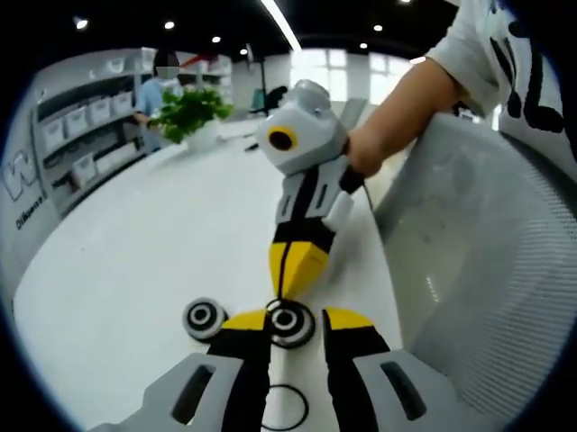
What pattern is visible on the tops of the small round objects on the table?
They show concentric dark and light rings.

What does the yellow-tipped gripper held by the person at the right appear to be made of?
It appears to be made mainly of plastic.

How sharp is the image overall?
Somewhat soft and blurry.

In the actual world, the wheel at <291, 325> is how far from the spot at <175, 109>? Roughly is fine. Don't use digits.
Eight hundred ten millimetres

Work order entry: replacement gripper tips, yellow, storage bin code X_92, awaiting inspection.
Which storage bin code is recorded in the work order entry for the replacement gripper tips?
The recorded storage bin code is X_92.

